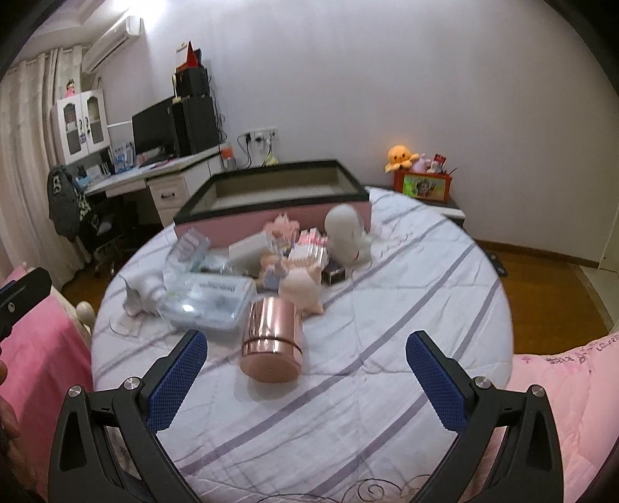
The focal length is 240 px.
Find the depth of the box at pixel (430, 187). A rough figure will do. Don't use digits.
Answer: forty-five inches
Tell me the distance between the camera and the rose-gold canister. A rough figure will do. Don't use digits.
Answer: six inches
